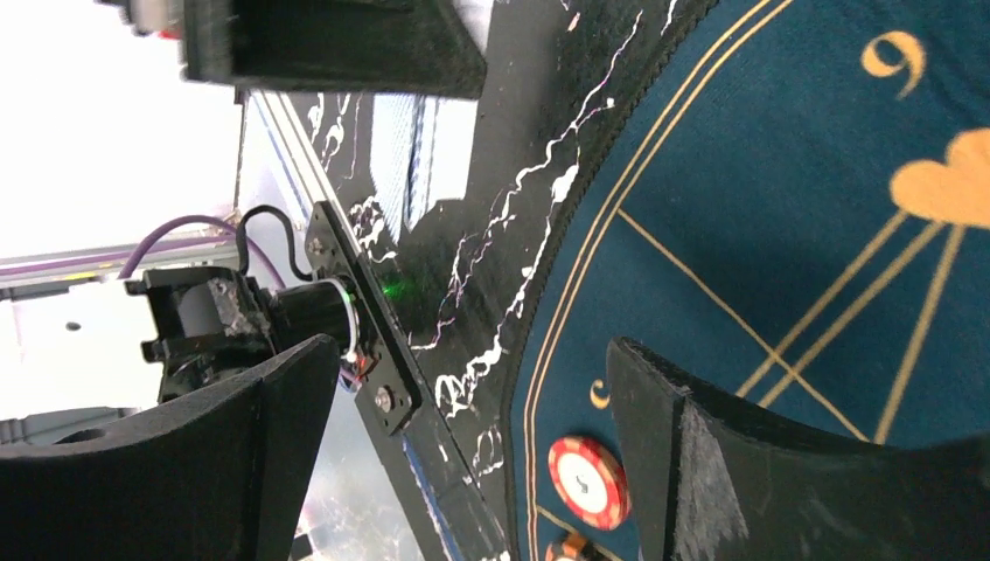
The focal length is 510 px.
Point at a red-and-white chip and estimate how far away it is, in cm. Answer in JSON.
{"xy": [586, 470], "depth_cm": 21.6}
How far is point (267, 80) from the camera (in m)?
0.122
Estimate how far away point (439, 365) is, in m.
0.329
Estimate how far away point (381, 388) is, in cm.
38.9
